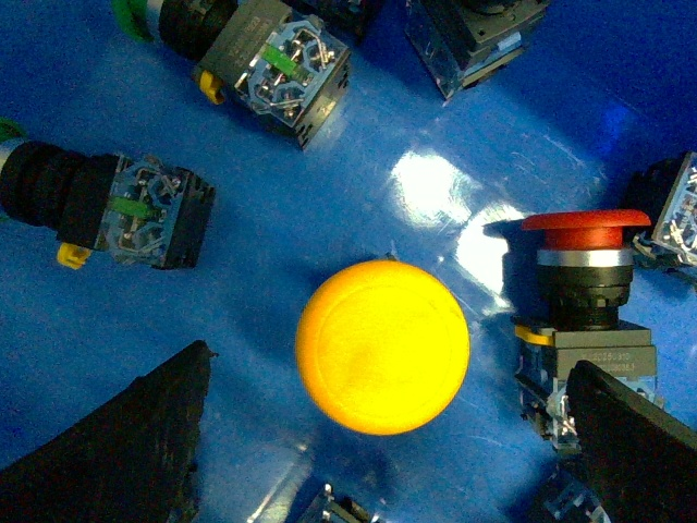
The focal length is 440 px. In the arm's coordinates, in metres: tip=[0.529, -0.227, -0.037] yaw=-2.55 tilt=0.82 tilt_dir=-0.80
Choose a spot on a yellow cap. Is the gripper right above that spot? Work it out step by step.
Yellow cap: pixel (381, 344)
Going straight down, the gripper lands at: (386, 359)
Gap right in the image ≈ 0.000 m
Gap up in the image ≈ 0.002 m
Image right, in the arm's axes = (cos(yaw), sin(yaw)) = (cos(-2.55), sin(-2.55)) = (-0.830, -0.558)
Image up, in the arm's axes = (-sin(yaw), cos(yaw)) = (0.558, -0.830)
Move = gap right · image right + gap up · image up = 0.000 · (-0.830, -0.558) + 0.002 · (0.558, -0.830) = (0.001, -0.002) m
Goal = tip + move = (0.529, -0.227) + (0.001, -0.002) = (0.530, -0.229) m
Distance to move = √(0.001² + (-0.002)²) = 0.002 m
Lined up (within 0.02 m)? 0.002 < 0.02, so yes
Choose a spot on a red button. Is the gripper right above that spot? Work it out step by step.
Red button: pixel (585, 233)
Going straight down, the gripper lands at: (386, 359)
Gap right in the image ≈ 0.059 m
Gap up in the image ≈ 0.041 m
Image right, in the arm's axes = (cos(yaw), sin(yaw)) = (cos(-2.55), sin(-2.55)) = (-0.830, -0.558)
Image up, in the arm's axes = (-sin(yaw), cos(yaw)) = (0.558, -0.830)
Move = gap right · image right + gap up · image up = 0.059 · (-0.830, -0.558) + 0.041 · (0.558, -0.830) = (-0.026, -0.067) m
Goal = tip + move = (0.529, -0.227) + (-0.026, -0.067) = (0.503, -0.294) m
Distance to move = √((-0.026)² + (-0.067)²) = 0.072 m
Lined up (within 0.02 m)? 0.072 ≥ 0.02, so no
